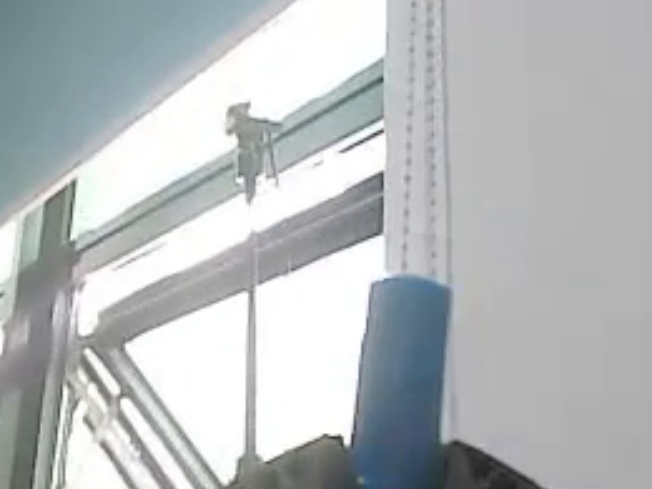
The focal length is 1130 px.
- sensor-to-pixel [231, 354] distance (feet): 4.3
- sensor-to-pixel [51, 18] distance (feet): 5.1
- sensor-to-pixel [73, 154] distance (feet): 4.4
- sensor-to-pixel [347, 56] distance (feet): 3.7
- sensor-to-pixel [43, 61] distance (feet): 5.0
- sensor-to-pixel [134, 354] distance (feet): 5.0
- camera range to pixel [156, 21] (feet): 4.1
